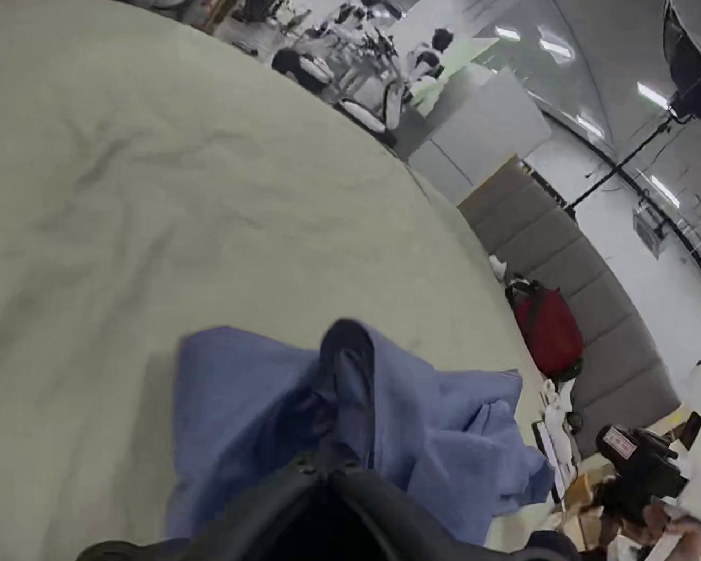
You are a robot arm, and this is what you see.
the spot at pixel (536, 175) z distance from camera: 406.1 centimeters
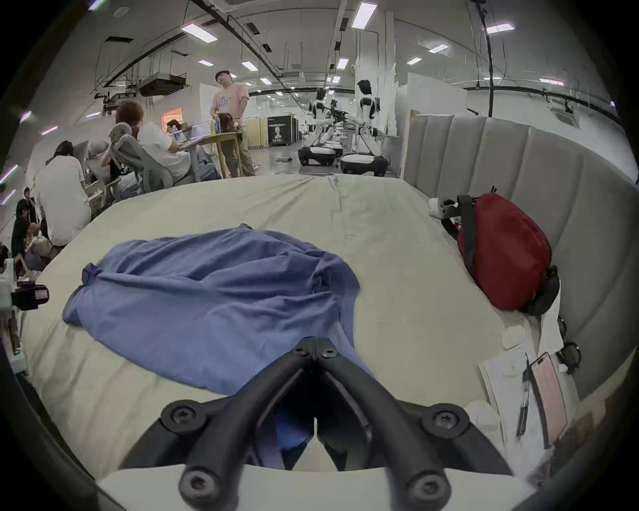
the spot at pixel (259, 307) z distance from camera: 24.1 centimeters
